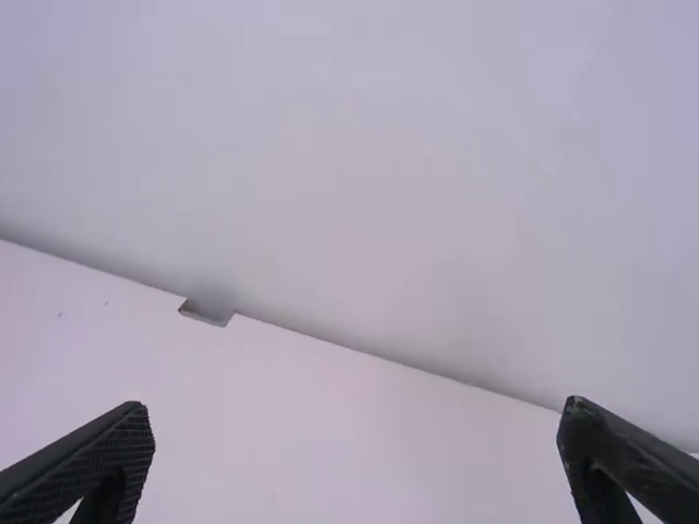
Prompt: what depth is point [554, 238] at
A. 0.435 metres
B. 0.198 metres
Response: A.

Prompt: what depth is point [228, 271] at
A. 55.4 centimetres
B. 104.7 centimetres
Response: A.

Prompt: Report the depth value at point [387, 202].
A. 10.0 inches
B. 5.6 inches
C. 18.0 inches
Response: C.

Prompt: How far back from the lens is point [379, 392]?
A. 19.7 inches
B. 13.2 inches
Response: A.

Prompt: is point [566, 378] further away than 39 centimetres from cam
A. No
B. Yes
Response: B.

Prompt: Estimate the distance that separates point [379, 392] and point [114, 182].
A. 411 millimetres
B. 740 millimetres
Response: A.

